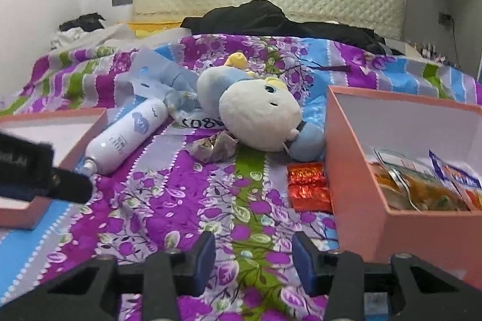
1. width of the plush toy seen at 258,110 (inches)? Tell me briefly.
The plush toy seen at 258,110 is roughly 4.5 in across.
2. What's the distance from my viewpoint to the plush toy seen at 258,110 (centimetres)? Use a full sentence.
Along the camera's viewing axis, the plush toy seen at 258,110 is 44.5 cm out.
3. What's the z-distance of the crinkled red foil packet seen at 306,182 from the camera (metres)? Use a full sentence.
The estimated depth of the crinkled red foil packet seen at 306,182 from the camera is 0.427 m.
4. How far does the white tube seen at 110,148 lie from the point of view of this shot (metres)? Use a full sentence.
The camera is separated from the white tube seen at 110,148 by 0.430 m.
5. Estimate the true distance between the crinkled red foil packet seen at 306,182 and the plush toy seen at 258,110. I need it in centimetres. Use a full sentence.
The Euclidean distance from the crinkled red foil packet seen at 306,182 to the plush toy seen at 258,110 measures 12.4 cm.
